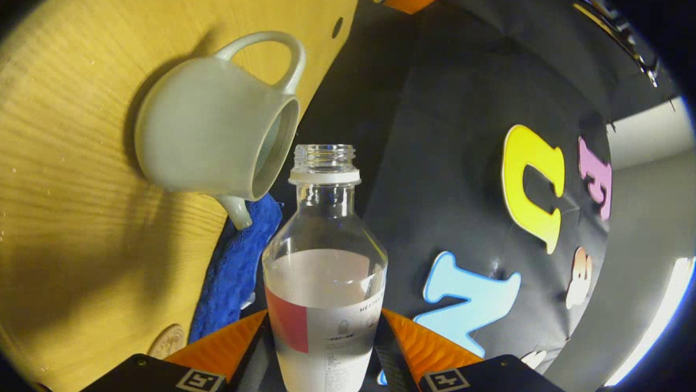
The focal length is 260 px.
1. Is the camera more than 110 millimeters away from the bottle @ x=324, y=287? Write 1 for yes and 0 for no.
0
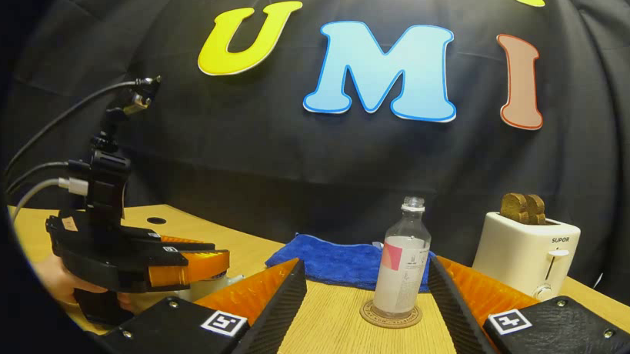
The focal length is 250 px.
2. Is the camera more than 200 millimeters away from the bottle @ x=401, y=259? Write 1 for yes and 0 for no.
1
